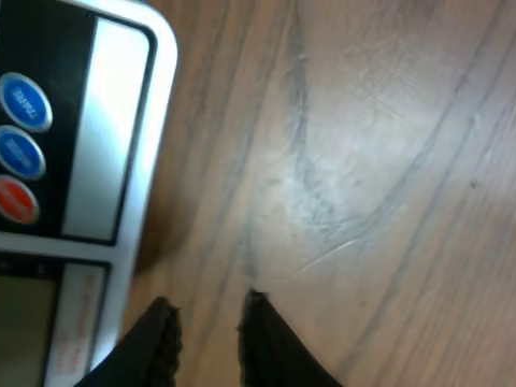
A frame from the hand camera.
jaw tip to the scale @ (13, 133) distance: 7.4 cm.
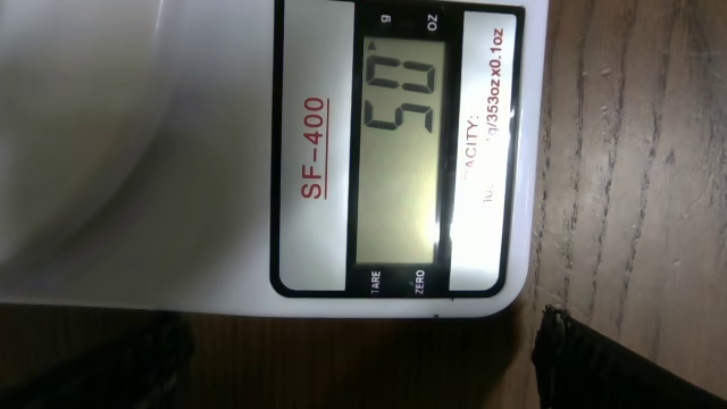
jaw tip to the scale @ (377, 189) distance: 3.8 cm.
